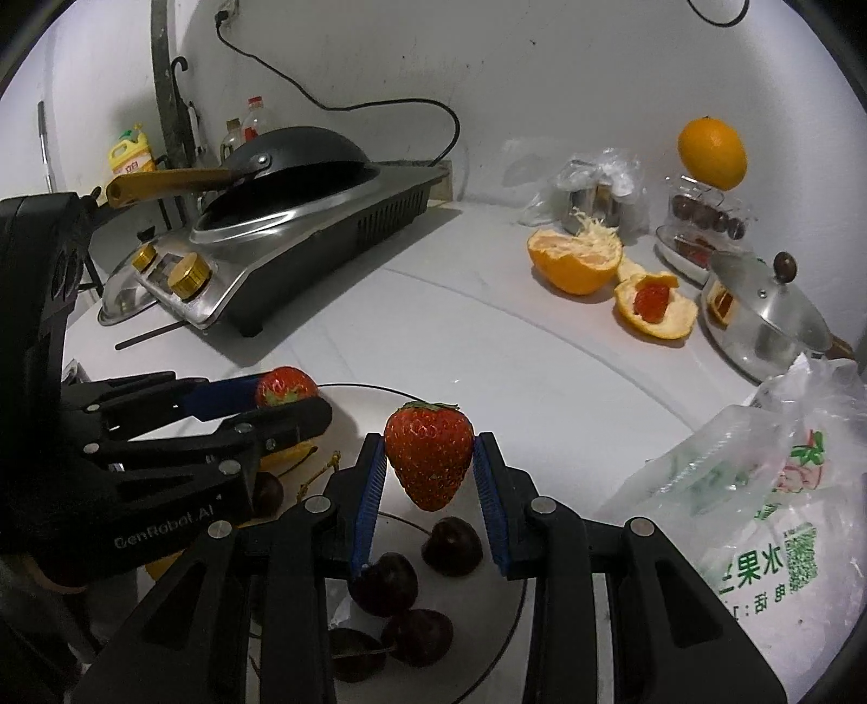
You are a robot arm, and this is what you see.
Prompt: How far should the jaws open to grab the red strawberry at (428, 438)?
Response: 31 millimeters

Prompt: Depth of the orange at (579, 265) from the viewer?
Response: 259 millimeters

